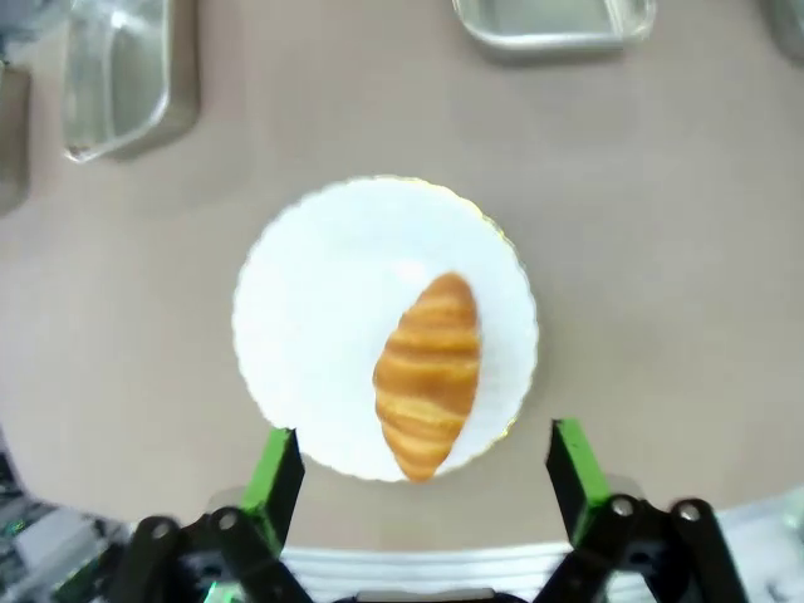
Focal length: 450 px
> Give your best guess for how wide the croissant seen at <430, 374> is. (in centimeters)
Somewhere near 6.5 centimeters.
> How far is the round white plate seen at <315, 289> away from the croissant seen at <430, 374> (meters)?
It comes to 0.104 meters.
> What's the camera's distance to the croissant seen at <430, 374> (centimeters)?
I'd estimate 27.5 centimeters.
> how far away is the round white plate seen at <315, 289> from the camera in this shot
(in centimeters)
Around 31.7 centimeters.
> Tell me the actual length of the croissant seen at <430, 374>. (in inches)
4.7 inches.
